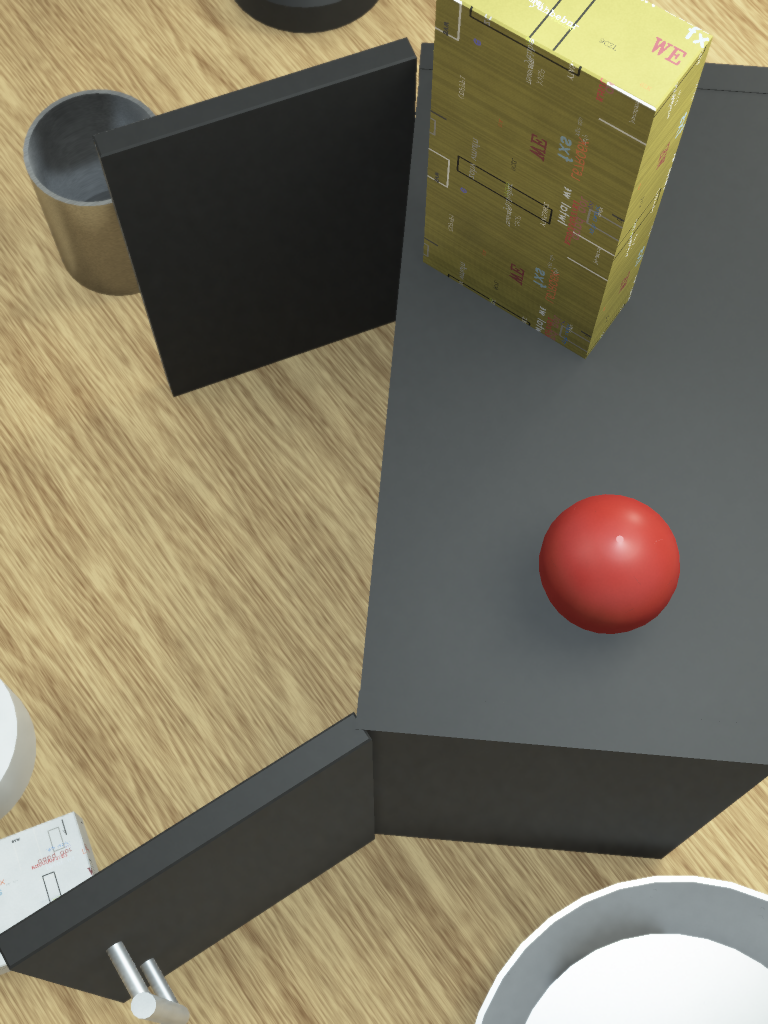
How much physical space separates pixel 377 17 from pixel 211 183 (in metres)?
0.38

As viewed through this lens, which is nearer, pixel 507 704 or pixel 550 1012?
pixel 507 704

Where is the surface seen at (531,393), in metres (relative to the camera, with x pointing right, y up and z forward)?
(0.066, 0.053, 0.631)

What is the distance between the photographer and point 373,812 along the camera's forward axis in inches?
28.70

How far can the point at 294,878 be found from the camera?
0.76 metres

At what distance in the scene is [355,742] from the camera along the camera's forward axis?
572 millimetres

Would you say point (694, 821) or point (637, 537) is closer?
point (637, 537)

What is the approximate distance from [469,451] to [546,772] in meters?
0.15

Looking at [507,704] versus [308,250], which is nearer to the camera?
[507,704]

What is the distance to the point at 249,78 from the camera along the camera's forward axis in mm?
1020

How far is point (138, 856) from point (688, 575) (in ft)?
0.84

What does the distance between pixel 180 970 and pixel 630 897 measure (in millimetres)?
255

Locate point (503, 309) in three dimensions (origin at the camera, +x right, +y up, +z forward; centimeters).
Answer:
(5.5, 9.3, 64.6)

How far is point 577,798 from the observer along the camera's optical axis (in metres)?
0.67

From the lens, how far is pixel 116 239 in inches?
35.01

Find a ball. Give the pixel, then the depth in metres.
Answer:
(609, 564), 0.543 metres

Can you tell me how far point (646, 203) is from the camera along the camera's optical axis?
1.813 ft

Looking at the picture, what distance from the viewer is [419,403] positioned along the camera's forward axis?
629mm
